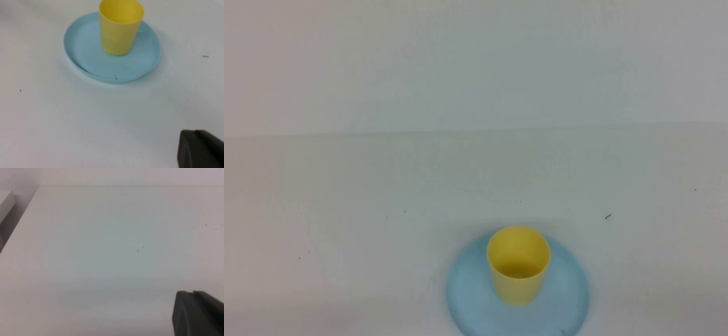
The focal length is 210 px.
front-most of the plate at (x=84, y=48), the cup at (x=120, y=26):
the cup
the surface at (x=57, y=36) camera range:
411 mm
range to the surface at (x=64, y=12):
449 mm
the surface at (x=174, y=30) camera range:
443 mm
